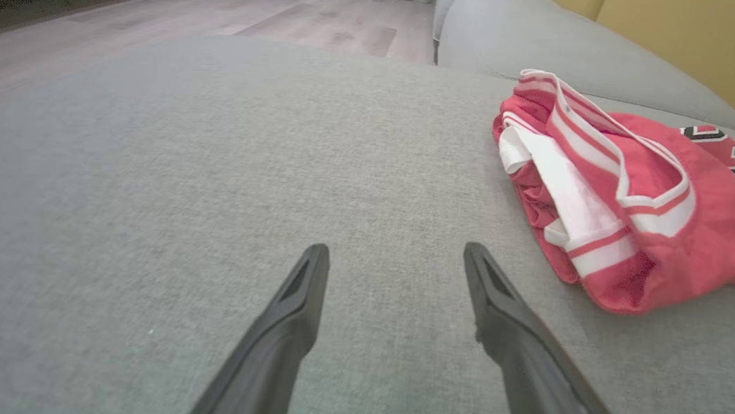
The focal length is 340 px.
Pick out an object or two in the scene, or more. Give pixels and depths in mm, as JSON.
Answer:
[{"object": "yellow backrest", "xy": [715, 36], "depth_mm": 745}, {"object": "jersey", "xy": [618, 190], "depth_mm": 149}]

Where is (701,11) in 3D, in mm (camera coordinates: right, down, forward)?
(861, -511, 804)

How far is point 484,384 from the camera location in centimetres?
12.9

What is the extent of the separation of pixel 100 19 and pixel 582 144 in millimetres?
2148

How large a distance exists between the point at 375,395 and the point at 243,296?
0.230ft

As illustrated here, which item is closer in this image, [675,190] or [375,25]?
[675,190]

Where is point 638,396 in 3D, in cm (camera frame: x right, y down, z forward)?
(11.4, 7.9, 12.7)

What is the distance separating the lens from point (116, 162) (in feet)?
0.69

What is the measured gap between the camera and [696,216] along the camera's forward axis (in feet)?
0.51

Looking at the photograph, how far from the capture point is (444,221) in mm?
187

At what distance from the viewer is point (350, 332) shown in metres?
0.14

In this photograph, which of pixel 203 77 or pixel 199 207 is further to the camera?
pixel 203 77

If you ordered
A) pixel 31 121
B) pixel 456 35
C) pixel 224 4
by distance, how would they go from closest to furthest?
1. pixel 31 121
2. pixel 456 35
3. pixel 224 4

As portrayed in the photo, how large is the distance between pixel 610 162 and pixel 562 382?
0.15 meters

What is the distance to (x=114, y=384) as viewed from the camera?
0.12 meters

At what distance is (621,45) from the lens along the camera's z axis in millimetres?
786

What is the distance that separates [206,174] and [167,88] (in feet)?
0.45

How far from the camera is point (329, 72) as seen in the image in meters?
0.35
